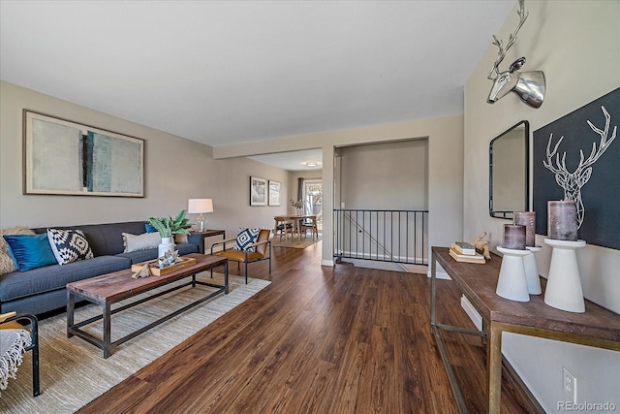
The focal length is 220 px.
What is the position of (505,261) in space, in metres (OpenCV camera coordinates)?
(0.82, 0.23, 0.94)

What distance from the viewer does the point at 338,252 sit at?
5273 mm

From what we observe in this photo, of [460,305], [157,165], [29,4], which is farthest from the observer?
[157,165]

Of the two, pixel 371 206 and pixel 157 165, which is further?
pixel 371 206

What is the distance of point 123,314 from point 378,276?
127 inches

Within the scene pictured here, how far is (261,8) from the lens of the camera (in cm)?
154

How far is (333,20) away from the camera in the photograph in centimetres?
165

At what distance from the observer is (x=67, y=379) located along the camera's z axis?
56.5 inches

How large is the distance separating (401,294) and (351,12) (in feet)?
9.56

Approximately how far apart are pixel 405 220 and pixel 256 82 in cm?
393

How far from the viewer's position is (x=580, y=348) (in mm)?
1005

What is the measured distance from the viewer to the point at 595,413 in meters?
0.92

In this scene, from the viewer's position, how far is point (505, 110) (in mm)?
1678

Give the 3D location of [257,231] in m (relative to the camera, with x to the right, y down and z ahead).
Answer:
(-0.85, 0.39, 3.61)

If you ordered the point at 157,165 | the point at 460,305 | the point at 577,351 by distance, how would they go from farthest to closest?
the point at 157,165 → the point at 460,305 → the point at 577,351

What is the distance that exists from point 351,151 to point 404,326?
4.00m

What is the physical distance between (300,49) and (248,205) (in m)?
5.13

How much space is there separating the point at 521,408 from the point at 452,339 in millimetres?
627

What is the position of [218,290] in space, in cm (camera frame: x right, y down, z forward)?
(-114, 104, 281)

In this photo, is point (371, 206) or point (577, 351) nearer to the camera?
point (577, 351)

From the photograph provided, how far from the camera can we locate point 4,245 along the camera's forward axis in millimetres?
2223

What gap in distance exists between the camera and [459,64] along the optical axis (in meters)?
2.18

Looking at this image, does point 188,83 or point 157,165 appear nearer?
point 188,83
